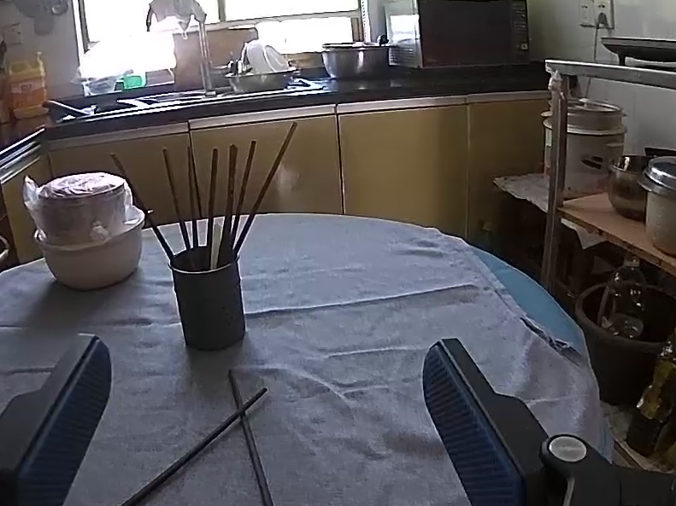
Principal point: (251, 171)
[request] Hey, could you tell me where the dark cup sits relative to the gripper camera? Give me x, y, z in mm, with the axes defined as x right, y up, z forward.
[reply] (-60, -103, 571)
